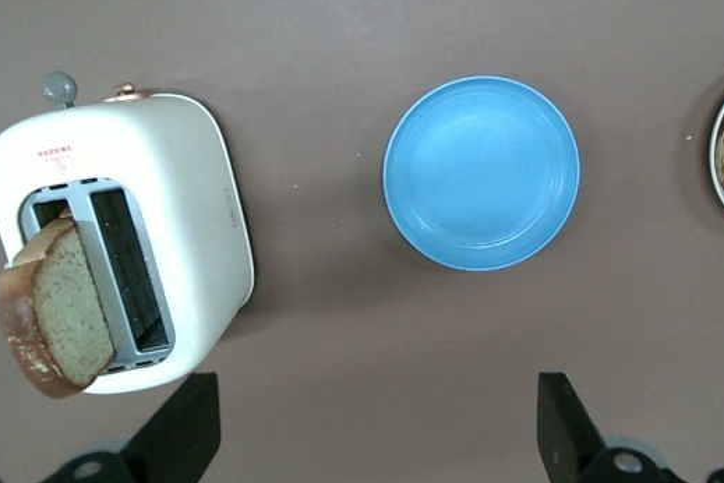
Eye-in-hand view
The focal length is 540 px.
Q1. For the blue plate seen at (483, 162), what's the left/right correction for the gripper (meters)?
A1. 0.080 m to the right

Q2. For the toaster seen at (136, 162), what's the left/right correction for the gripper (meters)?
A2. 0.191 m to the left

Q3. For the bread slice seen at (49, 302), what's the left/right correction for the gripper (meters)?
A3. 0.226 m to the left

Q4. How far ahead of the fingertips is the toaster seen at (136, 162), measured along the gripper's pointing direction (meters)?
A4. 0.228 m

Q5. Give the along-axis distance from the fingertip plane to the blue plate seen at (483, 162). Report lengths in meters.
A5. 0.399 m

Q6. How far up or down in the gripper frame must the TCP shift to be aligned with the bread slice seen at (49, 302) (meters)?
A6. 0.033 m down

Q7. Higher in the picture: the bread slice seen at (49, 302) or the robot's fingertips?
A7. the bread slice seen at (49, 302)

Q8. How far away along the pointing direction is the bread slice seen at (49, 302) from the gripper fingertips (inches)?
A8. 7.0 in

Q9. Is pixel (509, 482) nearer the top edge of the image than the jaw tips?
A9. no

